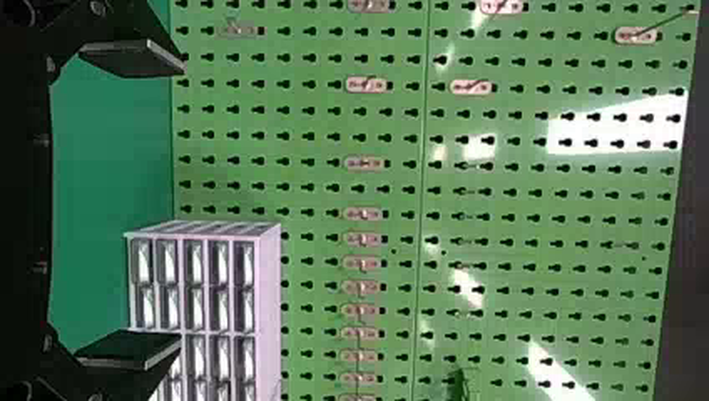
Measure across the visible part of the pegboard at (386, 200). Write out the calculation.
Physical size ≈ 98.7 cm
Edges: (176, 200), (673, 200)
Size in pixels = 673 - 176 = 497 px
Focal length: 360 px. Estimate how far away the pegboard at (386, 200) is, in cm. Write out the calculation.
Distance from the camera = focal length × physical size / size in pixels = 360 × 98.7 / 497 = 71.5 cm
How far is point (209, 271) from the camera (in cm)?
58.4
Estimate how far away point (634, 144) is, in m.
0.689
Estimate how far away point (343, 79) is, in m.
0.694
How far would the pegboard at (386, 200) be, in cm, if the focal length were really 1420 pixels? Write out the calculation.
Distance from the camera = focal length × physical size / size in pixels = 1420 × 98.7 / 497 = 282.0 cm
